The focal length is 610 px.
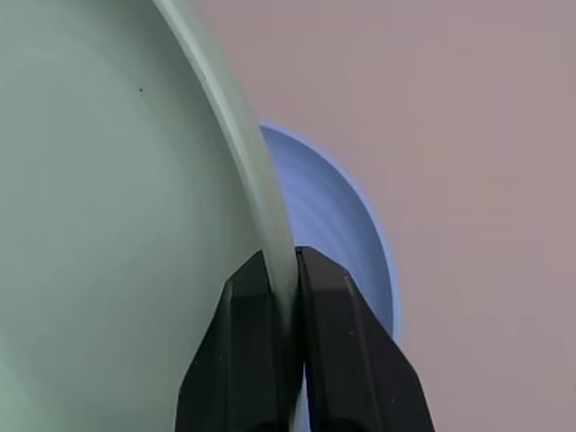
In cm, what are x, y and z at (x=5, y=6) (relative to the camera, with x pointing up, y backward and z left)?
(5.4, -15.4, 7.3)

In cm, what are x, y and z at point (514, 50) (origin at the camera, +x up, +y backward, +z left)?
(6.9, -26.4, -9.5)

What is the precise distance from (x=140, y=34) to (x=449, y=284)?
0.479 ft

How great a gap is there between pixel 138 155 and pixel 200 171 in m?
0.020

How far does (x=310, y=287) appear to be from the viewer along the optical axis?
0.107 m

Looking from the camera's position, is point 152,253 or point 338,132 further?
point 338,132

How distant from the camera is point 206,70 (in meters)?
0.098

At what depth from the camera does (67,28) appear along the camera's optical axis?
0.486 ft

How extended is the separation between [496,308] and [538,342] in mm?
18

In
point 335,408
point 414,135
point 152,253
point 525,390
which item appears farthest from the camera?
point 414,135

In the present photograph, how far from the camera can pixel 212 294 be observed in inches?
5.72

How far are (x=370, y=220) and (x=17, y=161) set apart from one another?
120 millimetres

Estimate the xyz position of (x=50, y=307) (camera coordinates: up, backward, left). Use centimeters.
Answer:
(-2.8, -18.1, 7.3)

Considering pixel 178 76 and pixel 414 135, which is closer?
pixel 178 76

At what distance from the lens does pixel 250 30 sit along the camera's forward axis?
0.322 metres

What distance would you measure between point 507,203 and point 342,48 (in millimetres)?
112

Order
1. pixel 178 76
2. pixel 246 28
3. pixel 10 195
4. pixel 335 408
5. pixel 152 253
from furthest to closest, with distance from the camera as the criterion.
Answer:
pixel 246 28, pixel 10 195, pixel 152 253, pixel 178 76, pixel 335 408

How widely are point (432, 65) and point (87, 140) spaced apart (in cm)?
17.0

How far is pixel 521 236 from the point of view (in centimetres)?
22.7

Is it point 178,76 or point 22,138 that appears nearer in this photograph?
point 178,76

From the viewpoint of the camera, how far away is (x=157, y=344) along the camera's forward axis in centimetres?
16.0

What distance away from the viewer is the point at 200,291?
148 mm

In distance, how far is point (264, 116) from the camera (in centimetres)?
29.3
